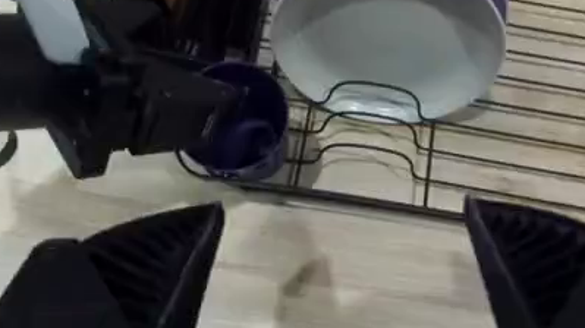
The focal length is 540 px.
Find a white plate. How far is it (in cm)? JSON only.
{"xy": [396, 31], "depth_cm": 40.5}
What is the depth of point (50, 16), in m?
0.23
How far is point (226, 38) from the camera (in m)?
0.46
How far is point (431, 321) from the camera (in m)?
0.44
